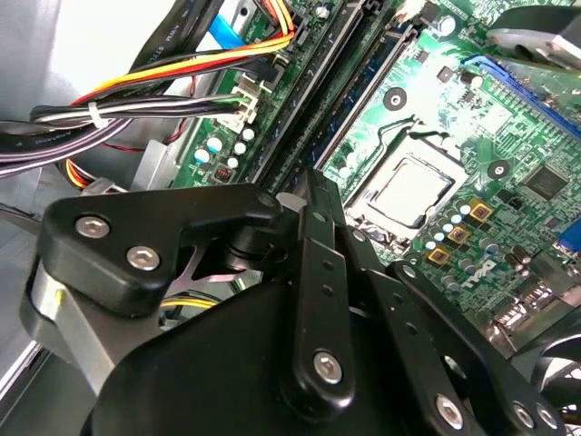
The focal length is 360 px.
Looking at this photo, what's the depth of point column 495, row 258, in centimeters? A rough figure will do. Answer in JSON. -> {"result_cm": 23}
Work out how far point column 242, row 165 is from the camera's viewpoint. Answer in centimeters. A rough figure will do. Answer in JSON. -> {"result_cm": 19}
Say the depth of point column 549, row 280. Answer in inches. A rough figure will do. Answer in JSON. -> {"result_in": 9}
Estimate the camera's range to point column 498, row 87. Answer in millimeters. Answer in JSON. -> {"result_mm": 179}
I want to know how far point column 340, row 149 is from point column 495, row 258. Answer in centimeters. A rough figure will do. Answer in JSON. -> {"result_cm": 13}
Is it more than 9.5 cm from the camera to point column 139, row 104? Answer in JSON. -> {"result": true}
